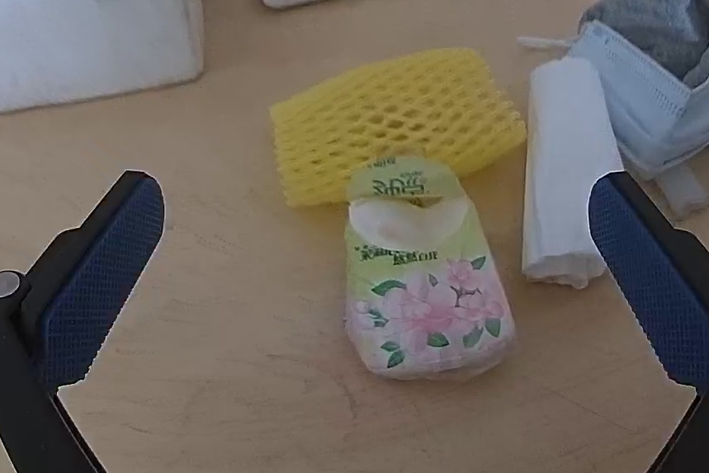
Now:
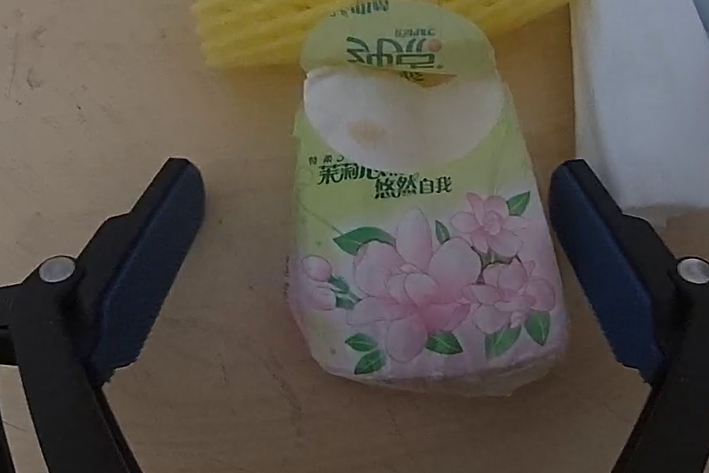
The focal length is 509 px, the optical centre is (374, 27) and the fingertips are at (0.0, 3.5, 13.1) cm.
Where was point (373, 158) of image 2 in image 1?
[392, 244]
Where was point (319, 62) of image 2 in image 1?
[357, 196]
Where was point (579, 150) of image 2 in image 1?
[524, 237]
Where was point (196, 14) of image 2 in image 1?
[280, 173]
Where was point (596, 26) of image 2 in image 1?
[540, 158]
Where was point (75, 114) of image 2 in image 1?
[195, 240]
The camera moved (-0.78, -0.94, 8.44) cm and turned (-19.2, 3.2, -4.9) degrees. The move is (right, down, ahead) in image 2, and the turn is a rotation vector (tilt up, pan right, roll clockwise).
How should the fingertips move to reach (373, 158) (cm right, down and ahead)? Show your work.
Same point in image 1: (392, 244)
Lens distortion: too large to triangulate
Depth ≈ 10.3 cm
Right of the camera = (x − centre x) × depth ÷ focal length = (373 − 374) × 10.3 ÷ 509 = 0.0 cm
Down from the camera = (y − centre y) × depth ÷ focal length = (158 − 27) × 10.3 ÷ 509 = 2.7 cm
Offset = (right, down, depth) − fingertips = (0.0, 2.7, 10.3) − (0.0, 3.5, 13.1) = (0.0, -0.8, -2.8) cm
Between the fingers? maybe
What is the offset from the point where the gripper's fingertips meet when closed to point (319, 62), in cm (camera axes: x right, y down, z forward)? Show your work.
Same point in image 1: (357, 196)
Lens distortion: too large to triangulate
Depth ≈ 11.5 cm
Right of the camera = (x − centre x) × depth ÷ focal length = (319 − 374) × 11.5 ÷ 509 = -1.2 cm
Down from the camera = (y − centre y) × depth ÷ focal length = (62 − 27) × 11.5 ÷ 509 = 0.8 cm
Offset = (right, down, depth) − fingertips = (-1.2, 0.8, 11.5) − (0.0, 3.5, 13.1) = (-1.2, -2.7, -1.6) cm
Between the fingers? no
